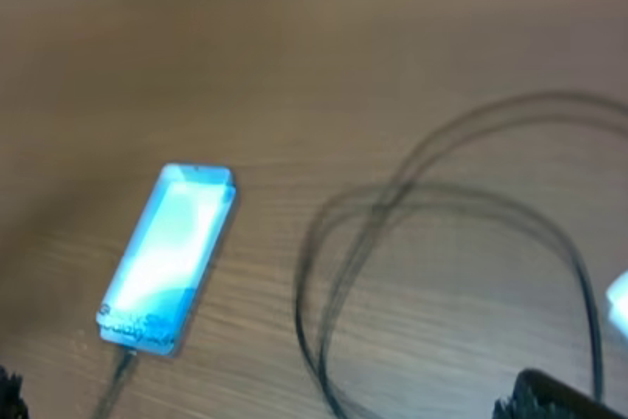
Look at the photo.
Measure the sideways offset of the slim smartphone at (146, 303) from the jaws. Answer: 9.9 cm to the left
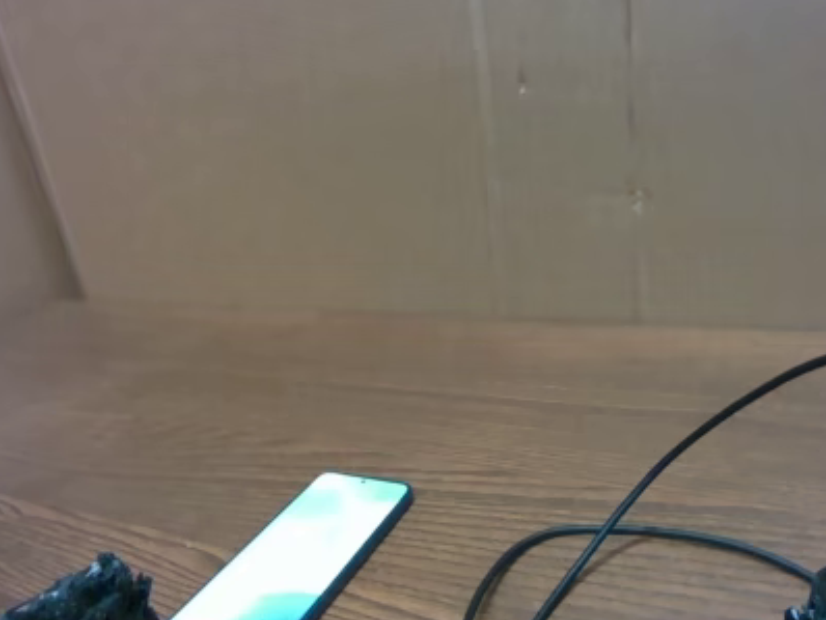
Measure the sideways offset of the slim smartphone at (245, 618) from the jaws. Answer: 12.4 cm to the left
